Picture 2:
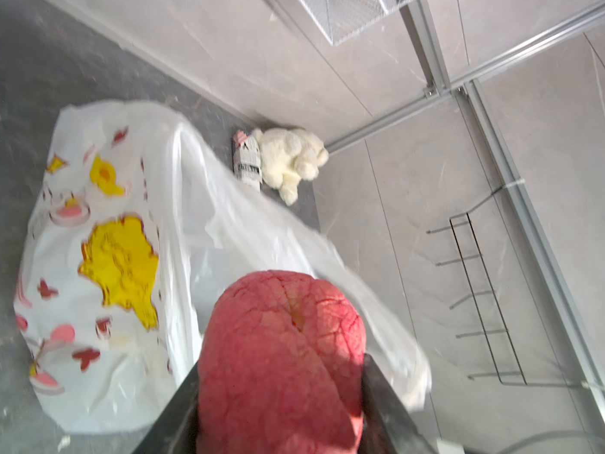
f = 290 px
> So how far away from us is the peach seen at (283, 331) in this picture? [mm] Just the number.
78
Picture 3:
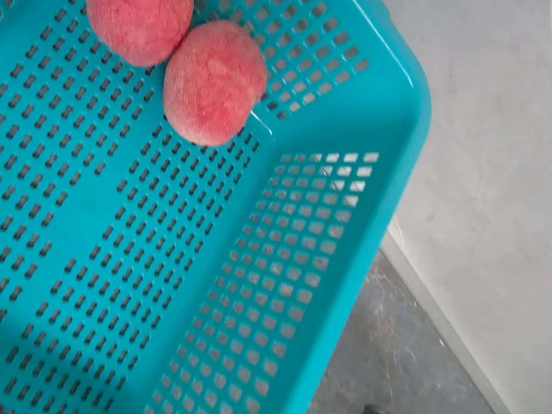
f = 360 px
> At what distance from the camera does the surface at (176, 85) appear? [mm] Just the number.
211
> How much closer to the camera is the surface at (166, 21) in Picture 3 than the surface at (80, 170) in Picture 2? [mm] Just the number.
35
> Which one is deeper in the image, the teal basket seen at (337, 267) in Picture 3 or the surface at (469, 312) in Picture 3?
surface at (469, 312) in Picture 3
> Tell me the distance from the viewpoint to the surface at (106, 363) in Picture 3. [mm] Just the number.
216
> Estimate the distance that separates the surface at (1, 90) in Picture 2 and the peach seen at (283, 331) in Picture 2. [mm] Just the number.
444
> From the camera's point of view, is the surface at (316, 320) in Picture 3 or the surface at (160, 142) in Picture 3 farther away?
surface at (160, 142) in Picture 3
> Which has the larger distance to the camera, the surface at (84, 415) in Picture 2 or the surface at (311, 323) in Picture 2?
surface at (84, 415) in Picture 2
